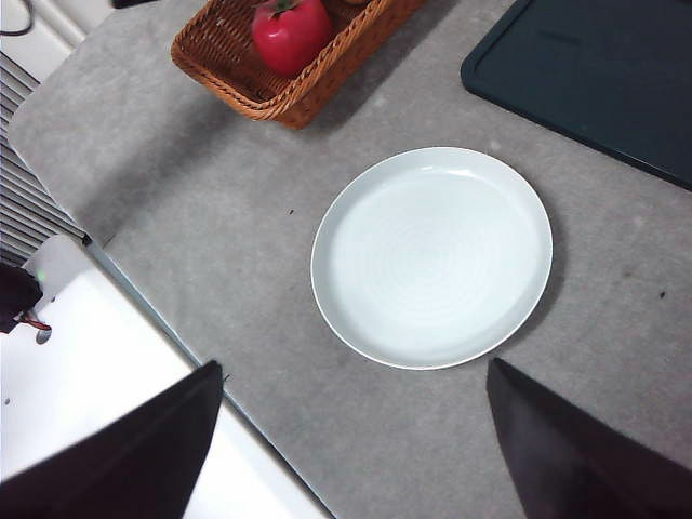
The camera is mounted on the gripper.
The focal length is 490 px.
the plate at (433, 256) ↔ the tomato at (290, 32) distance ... 24.7 centimeters
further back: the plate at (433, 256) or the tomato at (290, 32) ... The tomato
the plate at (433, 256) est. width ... 18.4 centimeters
